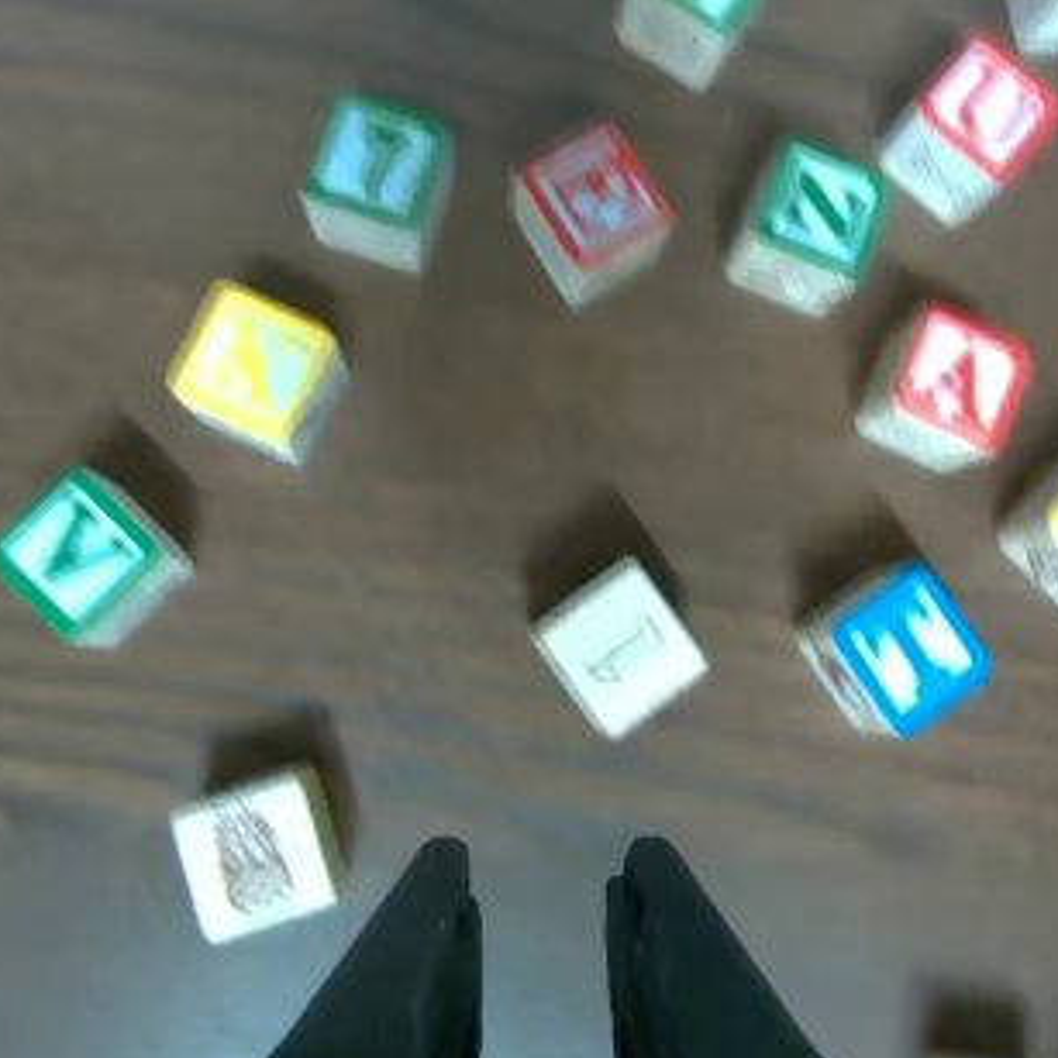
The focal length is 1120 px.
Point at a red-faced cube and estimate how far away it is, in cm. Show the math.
Location: (945, 387)
Endpoints: (912, 460), (981, 321)
Span in pixels = sqrt((981 - 912)^2 + (460 - 321)^2) = 155 px
Physical span ≈ 4.0 cm
Distance from the camera = focal length * physical span / span in pixels = 1120 * 4.0 / 155 = 28.9 cm
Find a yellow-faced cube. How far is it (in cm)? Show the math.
Location: (256, 380)
Endpoints: (231, 431), (291, 311)
Span in pixels = sqrt((291 - 231)^2 + (431 - 311)^2) = 134 px
Physical span ≈ 3.2 cm
Distance from the camera = focal length * physical span / span in pixels = 1120 * 3.2 / 134 = 26.7 cm
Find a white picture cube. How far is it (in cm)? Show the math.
Location: (615, 642)
Endpoints: (579, 594), (661, 705)
Span in pixels = sqrt((661 - 579)^2 + (705 - 594)^2) = 138 px
Physical span ≈ 3.2 cm
Distance from the camera = focal length * physical span / span in pixels = 1120 * 3.2 / 138 = 26.0 cm
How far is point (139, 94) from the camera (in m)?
0.307
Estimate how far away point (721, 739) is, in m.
0.295
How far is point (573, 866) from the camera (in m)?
0.288
